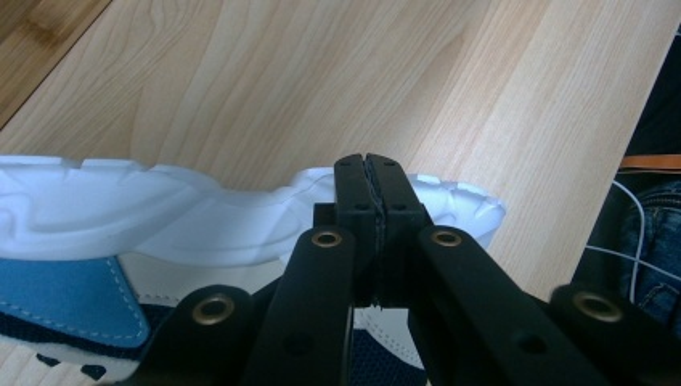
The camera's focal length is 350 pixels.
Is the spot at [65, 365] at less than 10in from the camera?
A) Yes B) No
A)
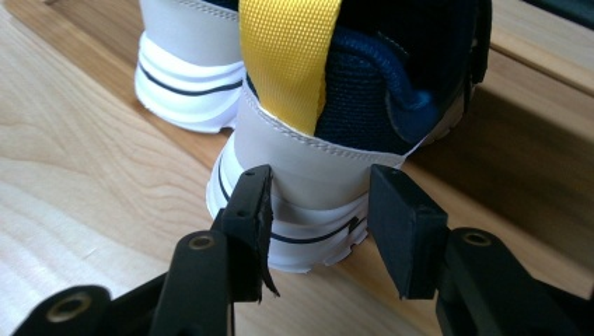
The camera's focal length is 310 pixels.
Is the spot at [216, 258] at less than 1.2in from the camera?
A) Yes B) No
B)
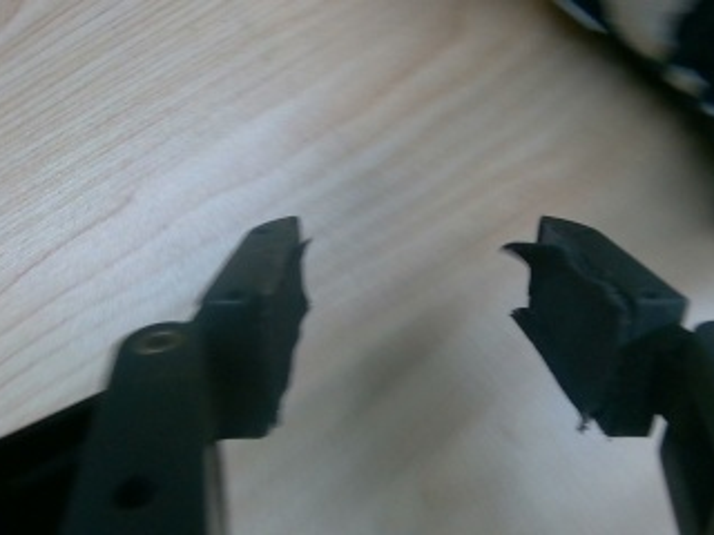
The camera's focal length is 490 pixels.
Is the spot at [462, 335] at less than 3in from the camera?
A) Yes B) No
B)
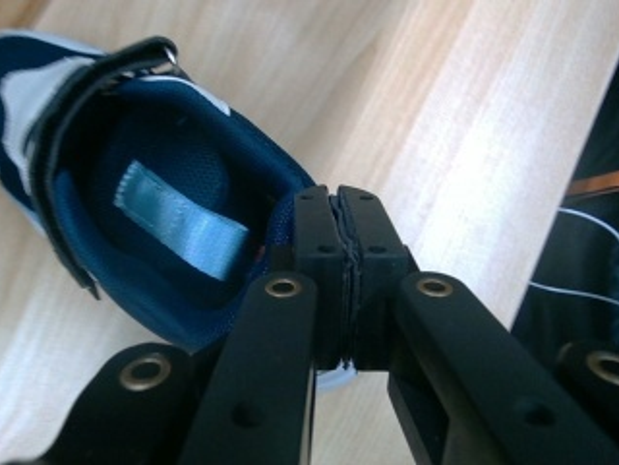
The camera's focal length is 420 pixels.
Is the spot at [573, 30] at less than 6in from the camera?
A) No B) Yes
A)
